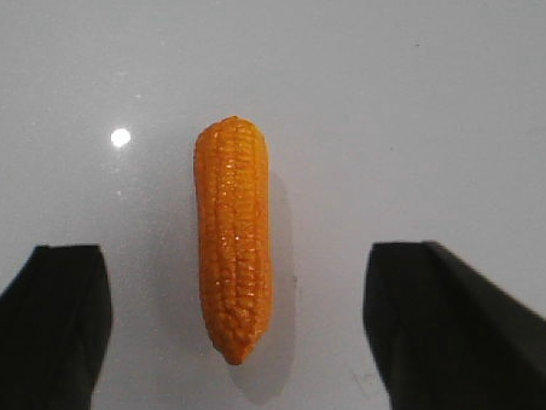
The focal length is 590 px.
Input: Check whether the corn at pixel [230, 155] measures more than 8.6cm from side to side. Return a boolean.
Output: false
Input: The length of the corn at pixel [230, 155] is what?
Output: 13.4cm
